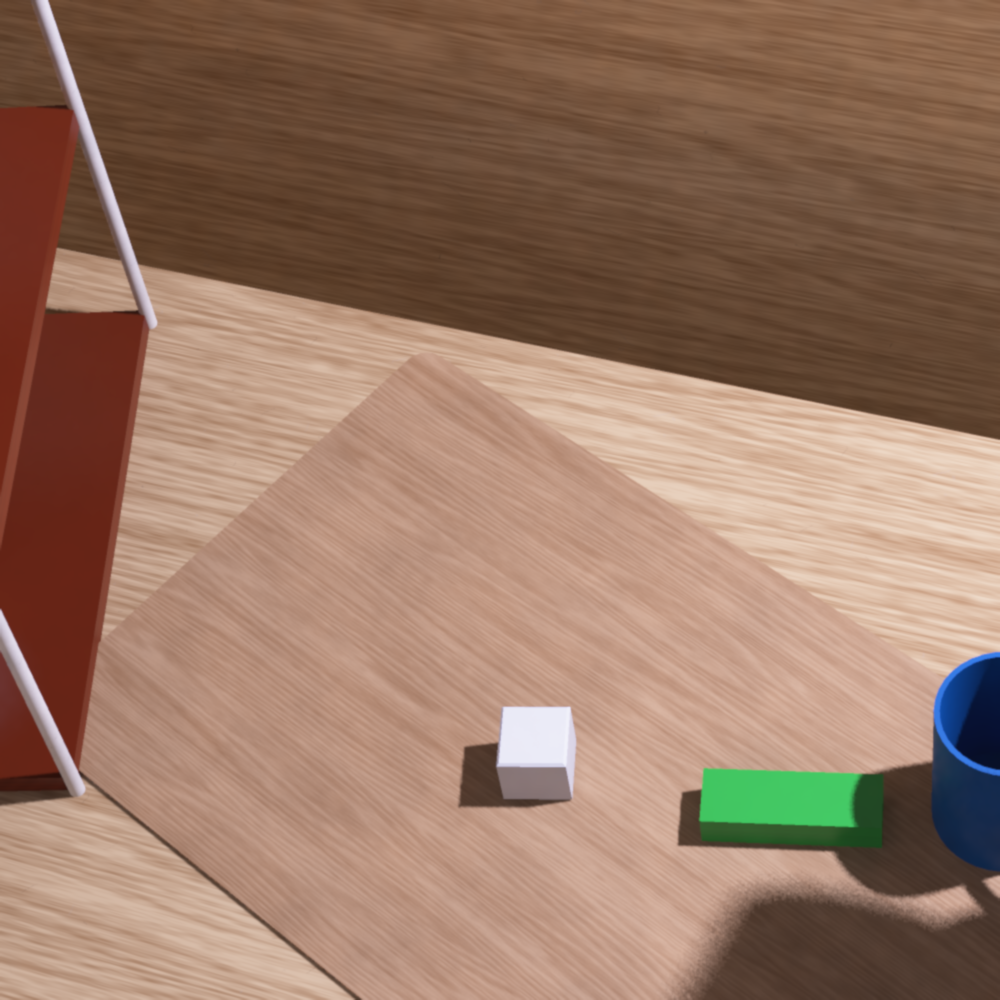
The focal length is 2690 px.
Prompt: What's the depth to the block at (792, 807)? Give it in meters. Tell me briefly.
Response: Depth: 1.43 metres.

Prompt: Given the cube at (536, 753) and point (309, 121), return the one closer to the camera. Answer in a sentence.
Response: The cube at (536, 753) is closer to the camera.

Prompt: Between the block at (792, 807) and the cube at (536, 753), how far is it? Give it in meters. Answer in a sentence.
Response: It's about 0.14 metres.

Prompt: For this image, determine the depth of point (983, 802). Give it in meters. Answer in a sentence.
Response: Its depth is about 1.36 metres.

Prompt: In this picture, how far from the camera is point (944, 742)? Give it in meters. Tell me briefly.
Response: About 1.35 metres.

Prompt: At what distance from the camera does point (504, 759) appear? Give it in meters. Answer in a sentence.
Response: Point (504, 759) sits about 1.45 metres away.

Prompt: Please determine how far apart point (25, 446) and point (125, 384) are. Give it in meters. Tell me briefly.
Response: Around 0.07 metres, point to point.

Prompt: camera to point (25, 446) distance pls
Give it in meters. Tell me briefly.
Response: Somewhere near 1.65 metres.

